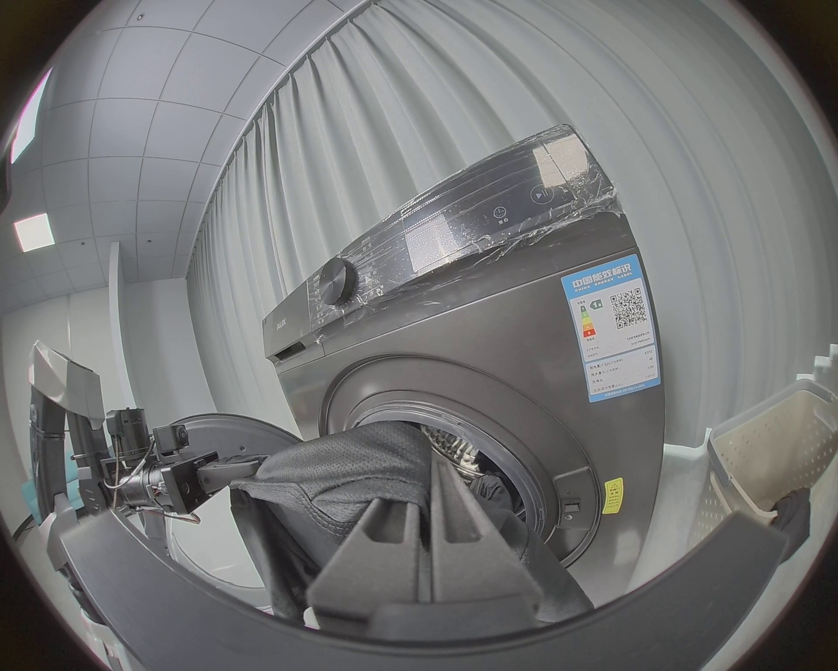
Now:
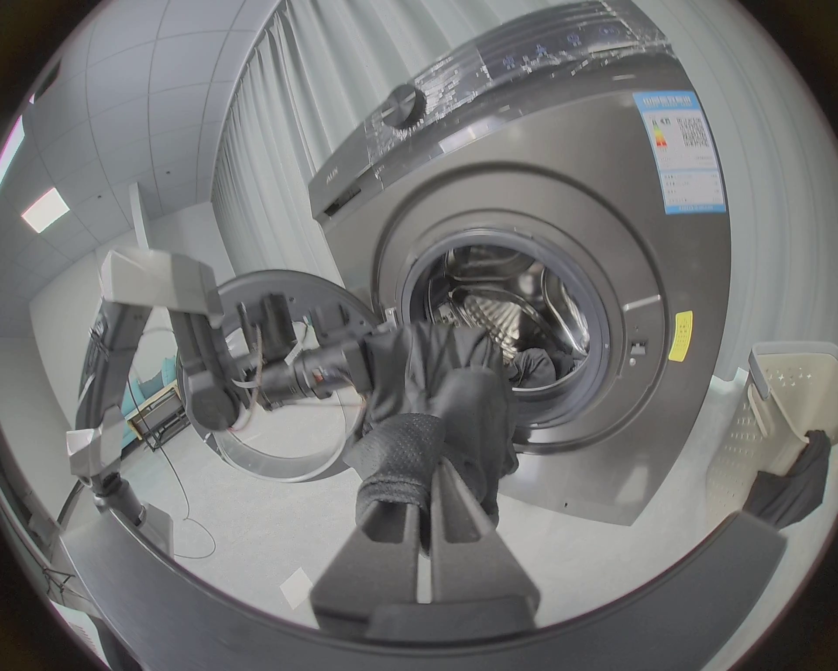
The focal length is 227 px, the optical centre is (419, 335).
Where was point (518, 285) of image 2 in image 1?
hidden
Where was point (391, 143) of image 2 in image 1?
[328, 315]
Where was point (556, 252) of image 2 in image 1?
[482, 435]
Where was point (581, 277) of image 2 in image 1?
[508, 457]
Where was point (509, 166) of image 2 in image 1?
[433, 358]
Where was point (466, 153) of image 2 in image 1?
[393, 341]
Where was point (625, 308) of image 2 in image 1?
[555, 478]
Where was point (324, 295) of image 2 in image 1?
[273, 445]
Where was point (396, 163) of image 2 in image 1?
[334, 335]
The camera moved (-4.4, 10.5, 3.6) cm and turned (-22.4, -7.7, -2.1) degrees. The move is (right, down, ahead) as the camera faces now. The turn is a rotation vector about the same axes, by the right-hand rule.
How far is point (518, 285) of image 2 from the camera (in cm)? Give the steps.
Match in image 1: hidden, so can't triangulate
Depth by eye ≈ 53.2 cm
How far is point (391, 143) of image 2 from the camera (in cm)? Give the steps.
Match in image 1: (328, 315)
Lens distortion: too large to triangulate
Depth by eye ≈ 23.6 cm
